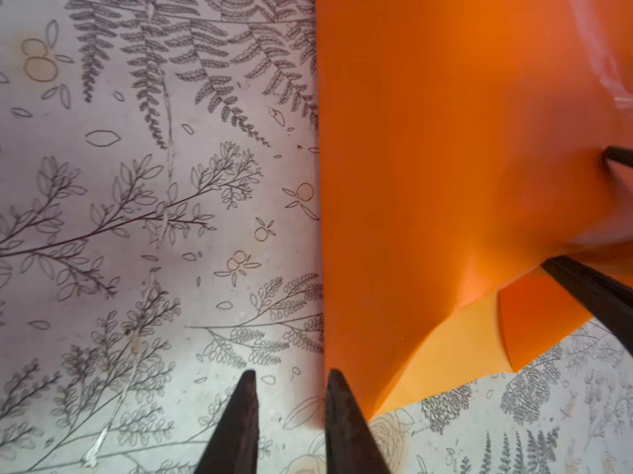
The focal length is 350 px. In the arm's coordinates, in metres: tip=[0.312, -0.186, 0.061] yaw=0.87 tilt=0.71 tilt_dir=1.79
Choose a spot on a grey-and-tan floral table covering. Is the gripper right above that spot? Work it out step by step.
Grey-and-tan floral table covering: at (64, 141)
Where the gripper would land: (229, 335)
Error right in the picture ≈ -0.059 m
Error up in the picture ≈ 0.069 m
Picture right, in the arm's axes = (cos(yaw), sin(yaw)) = (cos(0.87), sin(0.87)) = (0.645, 0.764)
Picture up, in the arm's axes = (-sin(yaw), cos(yaw)) = (-0.764, 0.645)
Move = error right × picture right + error up × picture up = -0.059 × (0.645, 0.764) + 0.069 × (-0.764, 0.645) = (-0.091, -0.001) m
Goal = tip + move = (0.312, -0.186) + (-0.091, -0.001) = (0.221, -0.187) m
Distance to move = √((-0.091)² + (-0.001)²) = 0.091 m
Lined up (within 0.02 m)? 0.091 ≥ 0.02, so no
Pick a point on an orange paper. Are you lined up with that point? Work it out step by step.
Orange paper: at (489, 39)
Where the gripper would land: (229, 335)
Error right in the picture ≈ 0.059 m
Error up in the picture ≈ 0.097 m
Picture right, in the arm's axes = (cos(yaw), sin(yaw)) = (cos(0.87), sin(0.87)) = (0.645, 0.764)
Picture up, in the arm's axes = (-sin(yaw), cos(yaw)) = (-0.764, 0.645)
Move = error right × picture right + error up × picture up = 0.059 × (0.645, 0.764) + 0.097 × (-0.764, 0.645) = (-0.036, 0.108) m
Goal = tip + move = (0.312, -0.186) + (-0.036, 0.108) = (0.276, -0.078) m
Distance to move = √((-0.036)² + 0.108²) = 0.114 m
Lined up (within 0.02 m)? 0.114 ≥ 0.02, so no
